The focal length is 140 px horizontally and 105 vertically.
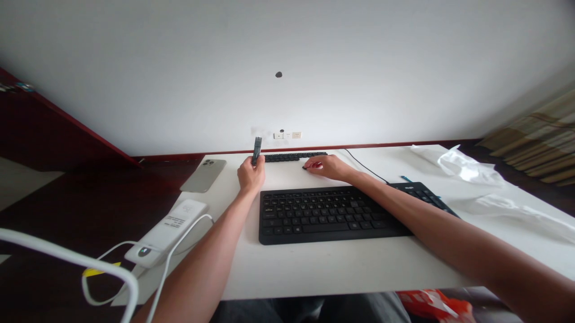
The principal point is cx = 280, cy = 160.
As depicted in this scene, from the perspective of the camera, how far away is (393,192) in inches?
11.41

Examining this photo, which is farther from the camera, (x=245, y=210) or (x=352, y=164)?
(x=352, y=164)

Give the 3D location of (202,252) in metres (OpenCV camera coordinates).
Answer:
(-0.124, 0.194, 0.222)

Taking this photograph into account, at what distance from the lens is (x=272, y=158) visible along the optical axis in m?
0.485

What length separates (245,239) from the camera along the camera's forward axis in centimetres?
28.3

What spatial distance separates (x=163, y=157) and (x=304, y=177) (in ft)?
6.130

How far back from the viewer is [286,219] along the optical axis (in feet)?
0.979

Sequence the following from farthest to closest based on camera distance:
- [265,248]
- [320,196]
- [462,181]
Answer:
[462,181], [320,196], [265,248]

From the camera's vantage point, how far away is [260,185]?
0.351 m

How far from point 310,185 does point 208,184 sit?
292 mm

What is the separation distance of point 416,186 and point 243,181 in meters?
0.444

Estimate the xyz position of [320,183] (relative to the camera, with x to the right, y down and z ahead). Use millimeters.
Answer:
(113, 83, 383)

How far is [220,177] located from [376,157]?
523 mm

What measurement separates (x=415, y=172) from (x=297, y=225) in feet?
1.376

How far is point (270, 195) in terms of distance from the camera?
35.3 centimetres

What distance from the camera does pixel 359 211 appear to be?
1.014 ft

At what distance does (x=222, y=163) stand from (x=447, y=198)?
647 millimetres

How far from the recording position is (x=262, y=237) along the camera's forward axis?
0.916ft

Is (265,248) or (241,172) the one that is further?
(241,172)

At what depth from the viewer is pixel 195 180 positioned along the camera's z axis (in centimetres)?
41.7

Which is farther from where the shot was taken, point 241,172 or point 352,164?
point 352,164

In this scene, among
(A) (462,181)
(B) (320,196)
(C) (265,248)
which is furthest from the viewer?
(A) (462,181)

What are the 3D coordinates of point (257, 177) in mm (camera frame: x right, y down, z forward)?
(-56, 54, 344)
